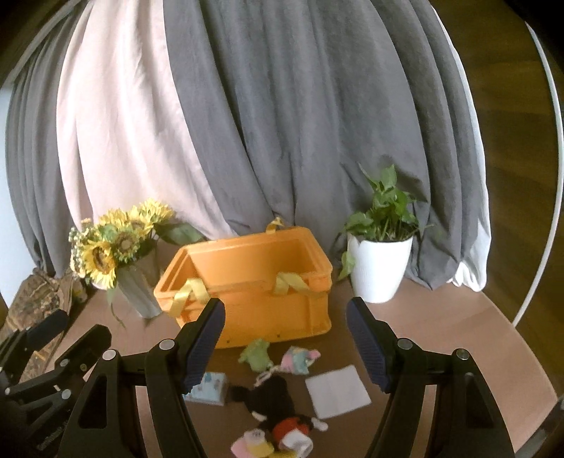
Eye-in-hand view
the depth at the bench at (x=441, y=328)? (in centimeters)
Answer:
I'd say 32.5 centimeters.
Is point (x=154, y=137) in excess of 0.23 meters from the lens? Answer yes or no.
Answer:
yes
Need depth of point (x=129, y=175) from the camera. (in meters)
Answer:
I'd estimate 0.442 meters.
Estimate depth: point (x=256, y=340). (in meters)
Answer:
Approximately 0.327 meters.
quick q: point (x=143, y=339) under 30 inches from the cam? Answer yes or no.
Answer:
yes
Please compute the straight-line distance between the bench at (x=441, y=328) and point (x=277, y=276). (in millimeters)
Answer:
My estimate is 344 millimeters.
